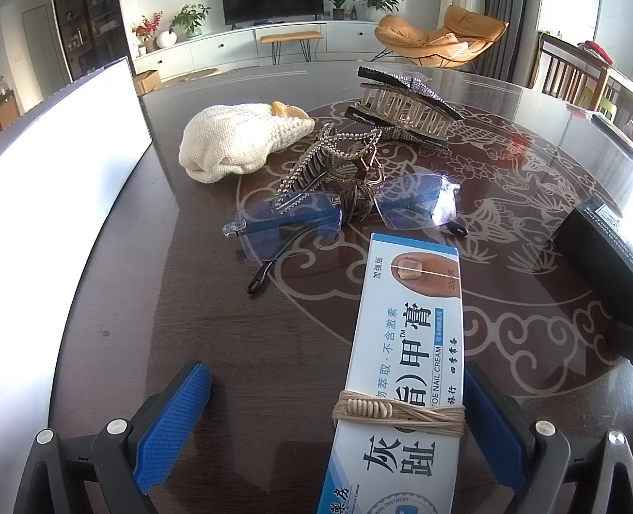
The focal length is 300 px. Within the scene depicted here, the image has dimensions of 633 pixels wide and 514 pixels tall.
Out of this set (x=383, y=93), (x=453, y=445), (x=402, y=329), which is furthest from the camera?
(x=383, y=93)

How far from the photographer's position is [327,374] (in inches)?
4.14

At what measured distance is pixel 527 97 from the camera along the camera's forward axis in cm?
37.5

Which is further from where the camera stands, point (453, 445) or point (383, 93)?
point (383, 93)

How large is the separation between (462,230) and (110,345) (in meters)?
0.19

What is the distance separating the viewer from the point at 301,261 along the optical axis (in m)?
0.14

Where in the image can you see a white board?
(36, 215)

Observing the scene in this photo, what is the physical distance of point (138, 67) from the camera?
6.312 ft

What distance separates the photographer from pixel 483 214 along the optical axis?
0.16 metres

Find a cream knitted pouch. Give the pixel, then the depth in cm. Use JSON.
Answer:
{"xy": [234, 140], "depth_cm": 16.3}

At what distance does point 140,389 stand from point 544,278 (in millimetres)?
205

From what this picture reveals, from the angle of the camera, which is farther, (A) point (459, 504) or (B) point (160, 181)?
(B) point (160, 181)

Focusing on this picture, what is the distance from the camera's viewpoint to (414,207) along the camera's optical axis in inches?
5.99

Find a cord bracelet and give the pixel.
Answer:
(399, 412)

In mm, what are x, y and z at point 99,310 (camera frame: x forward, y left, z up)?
(127, 117, -26)

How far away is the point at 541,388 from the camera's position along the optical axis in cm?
9.1

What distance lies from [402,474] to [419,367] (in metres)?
0.03

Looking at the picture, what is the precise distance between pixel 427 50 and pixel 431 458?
2000 millimetres

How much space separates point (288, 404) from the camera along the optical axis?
0.10 m

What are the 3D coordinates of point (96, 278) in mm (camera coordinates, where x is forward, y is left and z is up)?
(141, 130, -10)

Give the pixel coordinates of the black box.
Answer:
(612, 269)
